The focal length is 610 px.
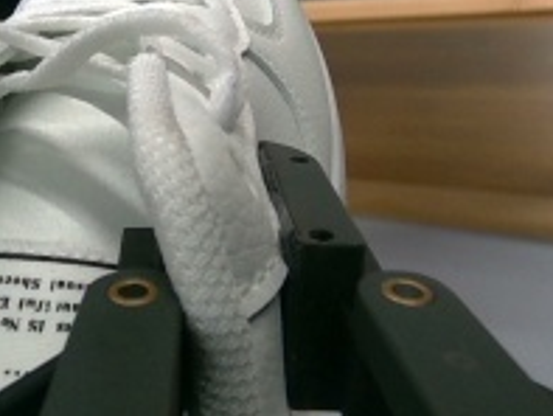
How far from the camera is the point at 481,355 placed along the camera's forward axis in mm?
67

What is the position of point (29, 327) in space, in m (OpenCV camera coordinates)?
(-0.039, 0.019, 0.092)

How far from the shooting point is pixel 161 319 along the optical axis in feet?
0.23

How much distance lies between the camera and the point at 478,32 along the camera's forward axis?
18.00 inches

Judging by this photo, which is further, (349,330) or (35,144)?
(35,144)

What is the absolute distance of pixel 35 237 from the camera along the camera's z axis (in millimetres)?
100

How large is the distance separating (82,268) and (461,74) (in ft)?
1.24

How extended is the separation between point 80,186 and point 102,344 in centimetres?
4.9

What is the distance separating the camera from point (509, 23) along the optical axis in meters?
0.46

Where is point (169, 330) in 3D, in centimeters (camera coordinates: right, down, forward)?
(-1.2, 1.4, 6.8)

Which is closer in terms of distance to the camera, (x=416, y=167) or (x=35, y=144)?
(x=35, y=144)

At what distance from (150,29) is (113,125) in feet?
0.07

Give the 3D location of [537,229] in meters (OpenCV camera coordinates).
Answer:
(0.125, 0.009, 0.321)

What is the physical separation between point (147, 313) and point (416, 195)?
0.966ft

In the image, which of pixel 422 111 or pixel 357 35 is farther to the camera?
pixel 357 35

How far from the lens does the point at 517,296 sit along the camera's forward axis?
1.002ft

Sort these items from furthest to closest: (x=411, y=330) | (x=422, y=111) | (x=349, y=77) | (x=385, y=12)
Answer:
(x=385, y=12) → (x=349, y=77) → (x=422, y=111) → (x=411, y=330)

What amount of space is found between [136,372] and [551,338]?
264 mm

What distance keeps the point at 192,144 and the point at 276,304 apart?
0.99 inches

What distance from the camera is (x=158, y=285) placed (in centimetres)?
7.6

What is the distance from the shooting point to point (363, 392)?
0.257 feet

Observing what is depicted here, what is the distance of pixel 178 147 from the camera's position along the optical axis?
0.271 feet

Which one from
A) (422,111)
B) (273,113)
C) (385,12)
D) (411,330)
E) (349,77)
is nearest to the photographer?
(411,330)
